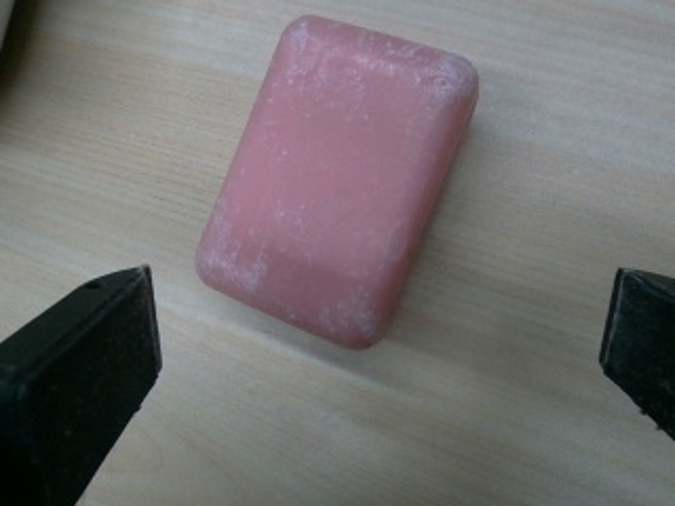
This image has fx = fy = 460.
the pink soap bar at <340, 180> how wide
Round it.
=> Looks like 5cm.
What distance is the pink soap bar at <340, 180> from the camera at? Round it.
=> Looks like 11cm.
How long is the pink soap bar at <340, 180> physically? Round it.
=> My estimate is 7cm.
